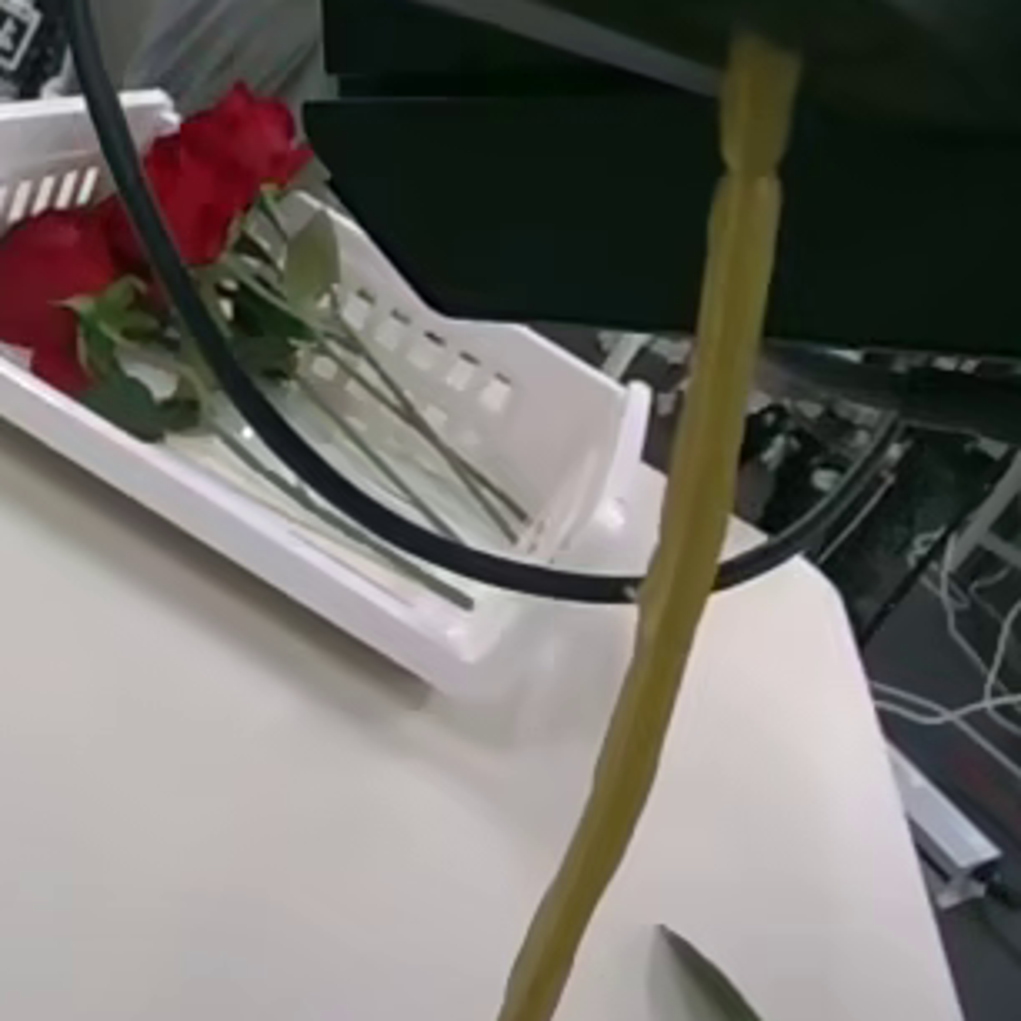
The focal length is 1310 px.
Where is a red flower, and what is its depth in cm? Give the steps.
Location: (28, 285)
Edge pixels: (10, 341), (84, 211)
Size in pixels = sqrt((84 - 10)**2 + (341 - 211)**2) = 150 px
Physical size ~ 8.0 cm
Distance = focal length * physical size / size in pixels = 1310 * 8.0 / 150 = 69.9 cm
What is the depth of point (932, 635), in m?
3.472
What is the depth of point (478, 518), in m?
0.781
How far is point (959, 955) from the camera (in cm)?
222.4
